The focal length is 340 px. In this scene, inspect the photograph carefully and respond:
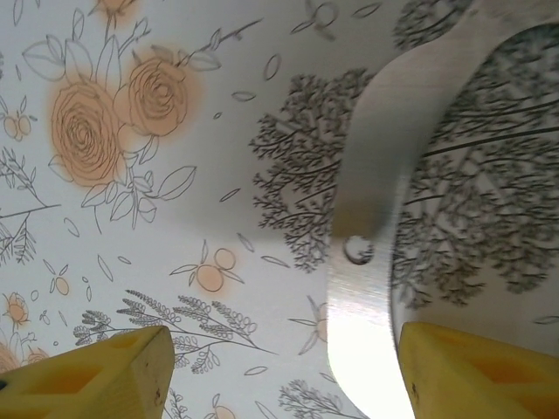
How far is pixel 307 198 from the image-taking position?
0.104 m

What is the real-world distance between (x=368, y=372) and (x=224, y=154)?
84 mm

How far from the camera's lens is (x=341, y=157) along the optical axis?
0.097 meters

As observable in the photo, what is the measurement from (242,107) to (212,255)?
0.173ft

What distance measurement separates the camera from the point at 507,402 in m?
0.056

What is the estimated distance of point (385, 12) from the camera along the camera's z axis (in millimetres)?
85

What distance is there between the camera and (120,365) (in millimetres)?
69

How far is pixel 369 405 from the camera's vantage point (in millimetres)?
110

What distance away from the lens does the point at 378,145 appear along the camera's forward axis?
0.304 ft

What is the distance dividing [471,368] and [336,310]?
0.047m

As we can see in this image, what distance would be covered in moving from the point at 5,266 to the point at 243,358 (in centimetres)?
14.7

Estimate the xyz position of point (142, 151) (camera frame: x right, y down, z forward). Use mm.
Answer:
(-52, -21, 126)

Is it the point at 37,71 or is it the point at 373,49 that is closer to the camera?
the point at 373,49

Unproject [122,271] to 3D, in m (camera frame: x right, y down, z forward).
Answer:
(-0.068, 0.026, 0.145)

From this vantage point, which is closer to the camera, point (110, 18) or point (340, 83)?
point (340, 83)

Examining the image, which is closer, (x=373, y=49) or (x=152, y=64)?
(x=373, y=49)

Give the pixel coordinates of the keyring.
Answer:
(358, 298)

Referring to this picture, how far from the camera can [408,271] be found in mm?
96
